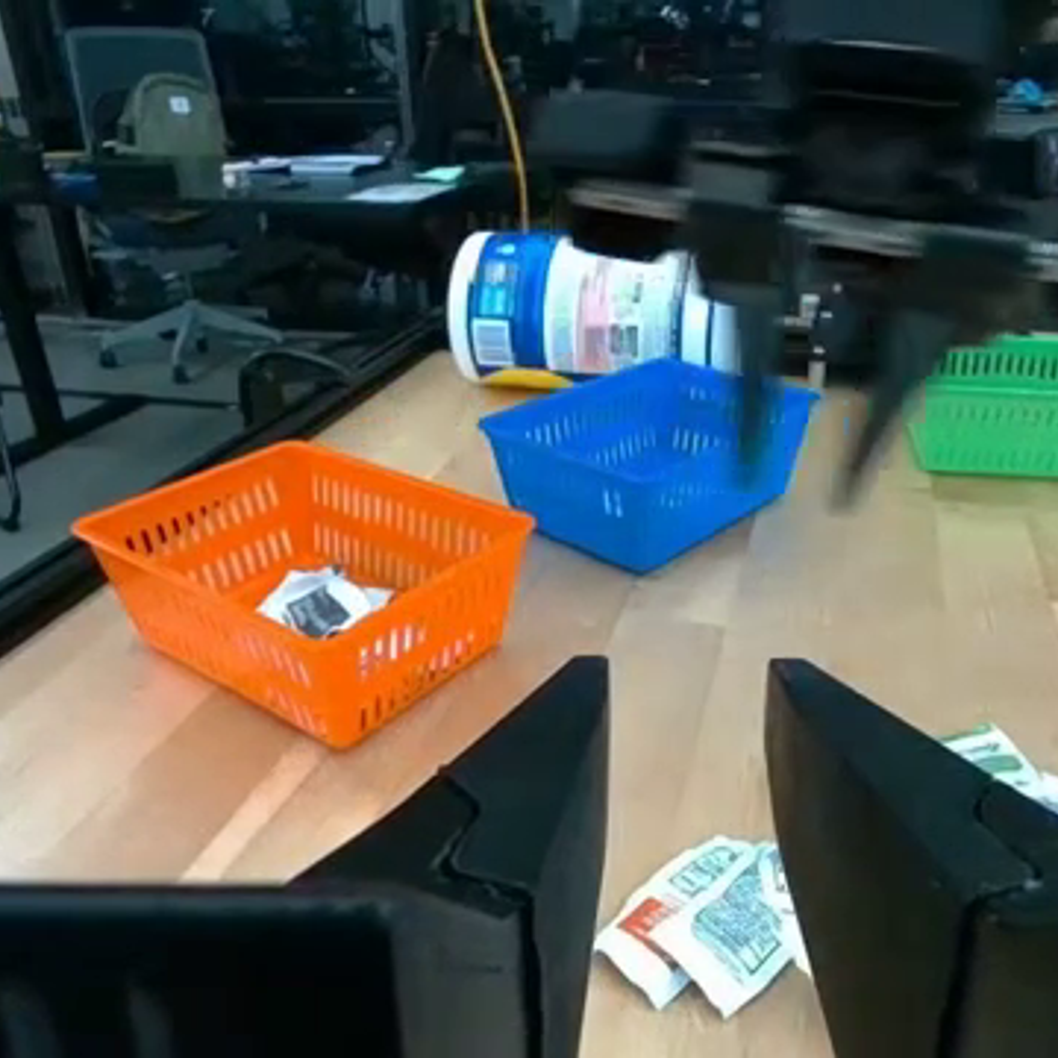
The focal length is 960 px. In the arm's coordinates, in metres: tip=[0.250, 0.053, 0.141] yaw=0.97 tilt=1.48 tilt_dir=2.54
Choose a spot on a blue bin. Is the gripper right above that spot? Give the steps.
Blue bin: pixel (574, 474)
Where the gripper would land: below the picture
Error right in the picture ~ -0.023 m
Error up in the picture ~ 0.320 m
Picture right, in the arm's axes = (cos(yaw), sin(yaw)) = (cos(0.97), sin(0.97)) = (0.565, 0.825)
Picture up, in the arm's axes = (-sin(yaw), cos(yaw)) = (-0.825, 0.565)
Move = error right * picture right + error up * picture up = -0.023 * (0.565, 0.825) + 0.320 * (-0.825, 0.565) = (-0.277, 0.162) m
New position = tip + move = (0.250, 0.053) + (-0.277, 0.162) = (-0.027, 0.215) m
Length of the move = sqrt((-0.277)**2 + 0.162**2) = 0.321 m
Lined up (within 0.02 m)? 0.321 >= 0.02, so no
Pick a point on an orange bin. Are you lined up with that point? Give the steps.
Orange bin: pixel (298, 509)
Where the gripper would land: below the picture
Error right in the picture ~ -0.155 m
Error up in the picture ~ 0.328 m
Picture right, in the arm's axes = (cos(yaw), sin(yaw)) = (cos(0.97), sin(0.97)) = (0.565, 0.825)
Picture up, in the arm's axes = (-sin(yaw), cos(yaw)) = (-0.825, 0.565)
Move = error right * picture right + error up * picture up = -0.155 * (0.565, 0.825) + 0.328 * (-0.825, 0.565) = (-0.358, 0.057) m
New position = tip + move = (0.250, 0.053) + (-0.358, 0.057) = (-0.108, 0.110) m
Length of the move = sqrt((-0.358)**2 + 0.057**2) = 0.363 m
Lined up (within 0.02 m)? 0.363 >= 0.02, so no
